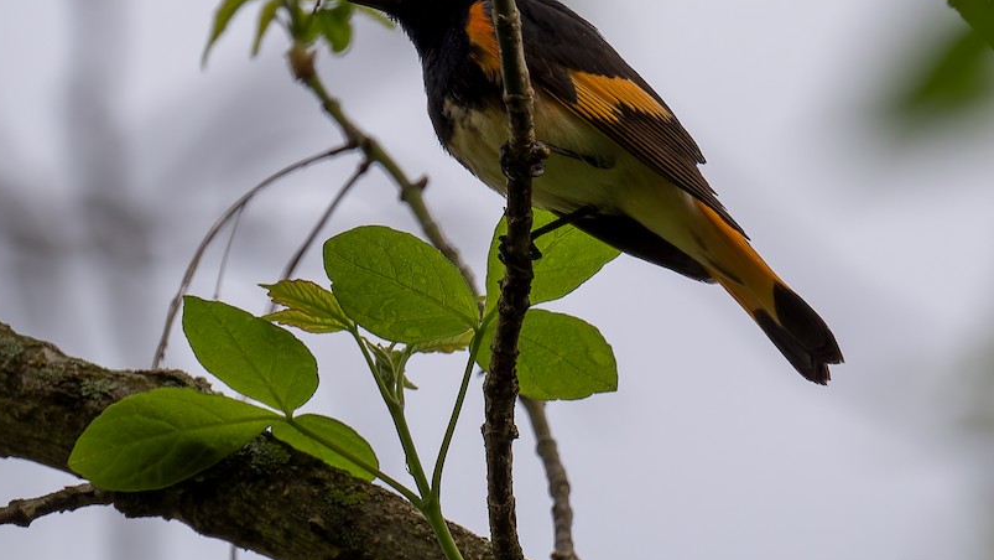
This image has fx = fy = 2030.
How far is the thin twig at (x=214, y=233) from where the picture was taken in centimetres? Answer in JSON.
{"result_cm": 47.3}

